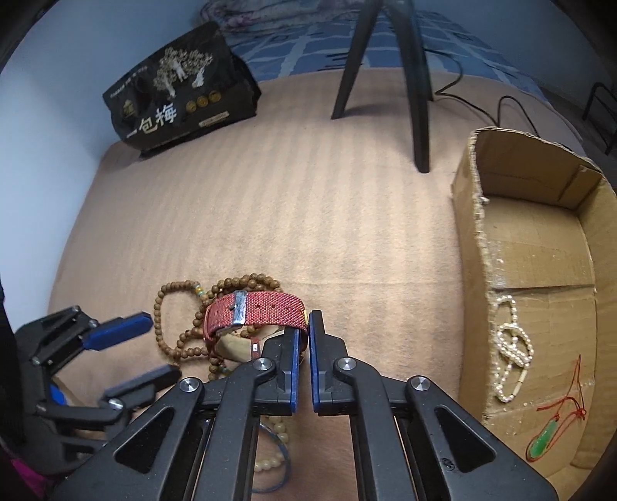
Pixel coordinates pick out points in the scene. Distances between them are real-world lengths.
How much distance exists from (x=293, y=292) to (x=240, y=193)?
115mm

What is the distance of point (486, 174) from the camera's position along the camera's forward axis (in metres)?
0.129

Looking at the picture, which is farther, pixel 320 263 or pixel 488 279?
pixel 320 263

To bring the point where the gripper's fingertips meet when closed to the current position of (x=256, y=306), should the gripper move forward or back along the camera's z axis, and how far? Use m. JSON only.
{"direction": "back", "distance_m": 0.025}

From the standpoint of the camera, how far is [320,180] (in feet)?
0.649

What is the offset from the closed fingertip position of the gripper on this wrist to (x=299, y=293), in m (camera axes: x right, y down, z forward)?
(-0.004, -0.011, 0.032)

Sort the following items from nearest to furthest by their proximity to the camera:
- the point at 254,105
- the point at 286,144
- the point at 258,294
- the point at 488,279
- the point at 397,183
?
the point at 488,279 → the point at 258,294 → the point at 397,183 → the point at 286,144 → the point at 254,105

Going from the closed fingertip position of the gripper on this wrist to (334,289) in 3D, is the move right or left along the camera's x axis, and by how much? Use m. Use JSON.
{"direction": "right", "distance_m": 0.019}

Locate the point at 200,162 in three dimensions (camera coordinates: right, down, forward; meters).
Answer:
(-0.130, -0.118, 0.262)

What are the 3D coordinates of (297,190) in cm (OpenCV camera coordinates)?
(-0.5, -5.7, 20.0)

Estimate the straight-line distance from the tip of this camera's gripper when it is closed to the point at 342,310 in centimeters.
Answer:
3.1

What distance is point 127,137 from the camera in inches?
10.74

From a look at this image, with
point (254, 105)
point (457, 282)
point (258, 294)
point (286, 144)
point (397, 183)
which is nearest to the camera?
point (258, 294)

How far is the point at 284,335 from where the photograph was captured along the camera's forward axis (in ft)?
0.322

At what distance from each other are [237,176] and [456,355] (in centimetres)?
24.5

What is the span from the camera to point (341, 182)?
192 mm

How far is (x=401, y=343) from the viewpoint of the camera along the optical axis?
130mm

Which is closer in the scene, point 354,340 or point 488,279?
point 488,279

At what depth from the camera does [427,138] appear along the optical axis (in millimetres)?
163

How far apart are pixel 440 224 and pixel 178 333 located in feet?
0.742

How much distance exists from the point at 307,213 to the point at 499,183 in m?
0.159

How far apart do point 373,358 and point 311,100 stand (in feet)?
0.966

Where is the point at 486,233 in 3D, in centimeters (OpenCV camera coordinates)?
(13.0, -1.6, 13.1)

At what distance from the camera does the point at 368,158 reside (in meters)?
0.196

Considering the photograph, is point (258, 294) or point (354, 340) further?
point (354, 340)

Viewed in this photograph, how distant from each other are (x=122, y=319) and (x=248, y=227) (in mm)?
127

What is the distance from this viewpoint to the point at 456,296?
13.0 centimetres
